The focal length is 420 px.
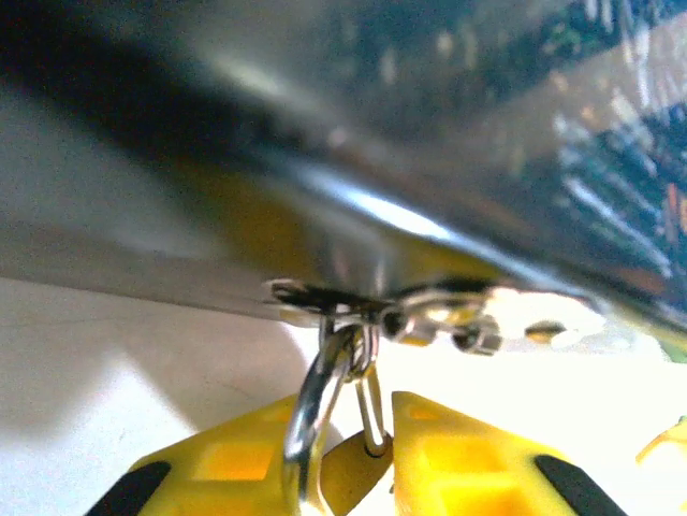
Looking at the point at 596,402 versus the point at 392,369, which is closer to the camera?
the point at 392,369

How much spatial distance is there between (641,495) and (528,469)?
27.5 centimetres

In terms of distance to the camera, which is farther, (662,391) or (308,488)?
(662,391)

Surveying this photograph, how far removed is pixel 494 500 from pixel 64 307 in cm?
8.2

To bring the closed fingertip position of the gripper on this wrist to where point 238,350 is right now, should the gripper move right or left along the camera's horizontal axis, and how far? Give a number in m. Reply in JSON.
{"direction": "left", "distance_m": 0.027}

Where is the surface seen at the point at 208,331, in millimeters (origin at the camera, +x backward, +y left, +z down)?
(-98, 31, 17)

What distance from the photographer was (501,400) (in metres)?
0.171

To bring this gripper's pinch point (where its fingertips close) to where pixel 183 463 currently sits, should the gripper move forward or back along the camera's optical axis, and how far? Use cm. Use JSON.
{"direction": "back", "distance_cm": 3.0}

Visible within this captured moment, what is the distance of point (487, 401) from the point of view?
0.165 meters

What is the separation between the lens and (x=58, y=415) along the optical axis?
7.8 cm

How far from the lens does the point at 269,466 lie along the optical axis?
6.4cm

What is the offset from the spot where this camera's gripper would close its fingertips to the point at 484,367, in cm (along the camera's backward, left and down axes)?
(-7.2, -5.4, 0.8)

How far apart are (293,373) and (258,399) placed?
0.012 metres

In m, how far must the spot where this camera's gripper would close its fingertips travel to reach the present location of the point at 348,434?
0.030

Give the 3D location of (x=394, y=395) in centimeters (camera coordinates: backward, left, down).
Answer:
(-8.9, -1.1, 2.9)

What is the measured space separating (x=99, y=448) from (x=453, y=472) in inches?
2.64

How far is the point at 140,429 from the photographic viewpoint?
3.40 inches

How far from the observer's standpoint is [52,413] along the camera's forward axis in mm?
77

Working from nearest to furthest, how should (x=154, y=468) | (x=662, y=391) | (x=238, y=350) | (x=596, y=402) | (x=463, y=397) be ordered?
(x=154, y=468), (x=238, y=350), (x=463, y=397), (x=596, y=402), (x=662, y=391)

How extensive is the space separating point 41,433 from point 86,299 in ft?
0.082

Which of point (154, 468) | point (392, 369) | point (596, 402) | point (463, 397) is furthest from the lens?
point (596, 402)

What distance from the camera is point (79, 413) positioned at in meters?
0.080

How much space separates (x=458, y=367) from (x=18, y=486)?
128 mm

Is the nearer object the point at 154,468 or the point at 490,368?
the point at 154,468

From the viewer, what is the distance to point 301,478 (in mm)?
63

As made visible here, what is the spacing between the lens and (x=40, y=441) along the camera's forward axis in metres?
0.076

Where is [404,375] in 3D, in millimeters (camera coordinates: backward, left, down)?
(-137, -19, 38)
